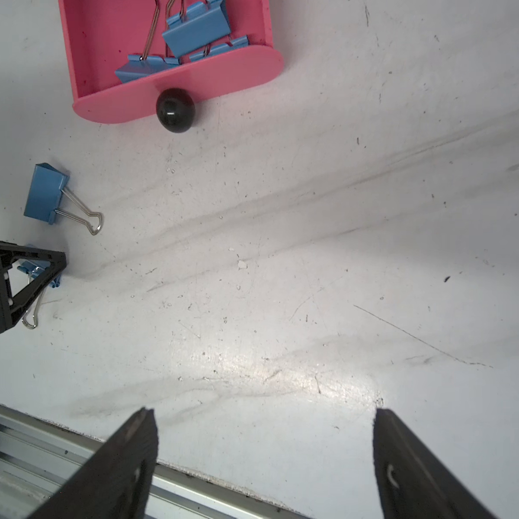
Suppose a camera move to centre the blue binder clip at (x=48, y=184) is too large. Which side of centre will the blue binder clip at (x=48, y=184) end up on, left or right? Right.
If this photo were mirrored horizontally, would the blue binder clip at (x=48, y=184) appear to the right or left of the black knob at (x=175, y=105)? Right.
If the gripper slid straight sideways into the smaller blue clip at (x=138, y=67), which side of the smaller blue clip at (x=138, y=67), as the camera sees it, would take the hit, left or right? Right.
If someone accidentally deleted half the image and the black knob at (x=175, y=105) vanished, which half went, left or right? Left.
